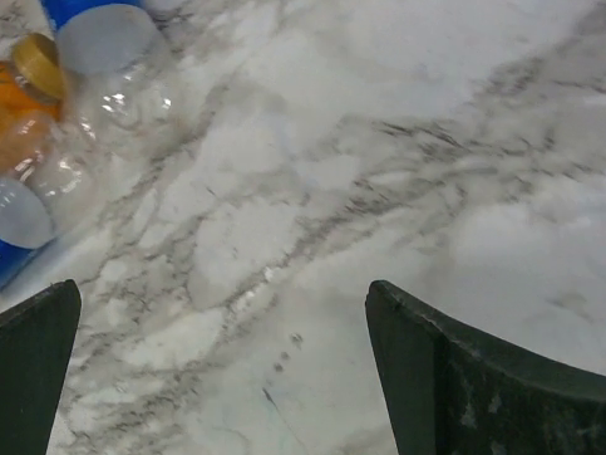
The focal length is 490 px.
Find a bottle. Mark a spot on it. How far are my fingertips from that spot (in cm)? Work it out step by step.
Where the fingertips would meet: at (220, 294), depth ≈ 14.9 cm
Bottle: at (123, 84), depth ≈ 26.1 cm
Ahead = object depth − fingertip depth = 26.1 − 14.9 = 11.2 cm
Right of the fingertips ≈ -5.6 cm
Down from the fingertips ≈ -9.7 cm
Straight-line distance = √(ahead² + right² + down²) = √(11.2² + (-5.6)² + (-9.7)²) = 15.8 cm
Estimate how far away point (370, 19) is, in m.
0.25
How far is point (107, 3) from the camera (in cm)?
25.8
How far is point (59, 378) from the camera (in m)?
0.14
